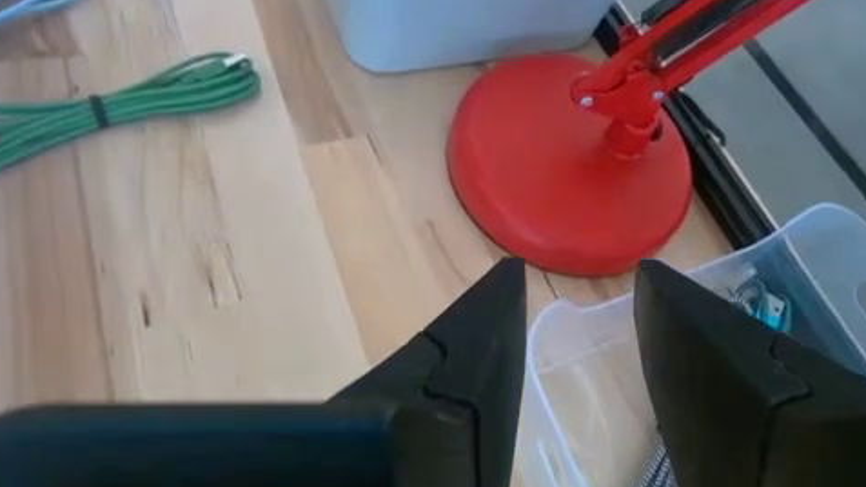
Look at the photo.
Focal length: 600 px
Does the ray from the fingers go within 4 cm of the white bin located at (422, 20)? Answer in JSON. -> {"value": false}
Tell me whether the jaws would still fall short of the white bin located at (422, 20) once pushed 38 cm along their axis. Answer in JSON. -> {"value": false}
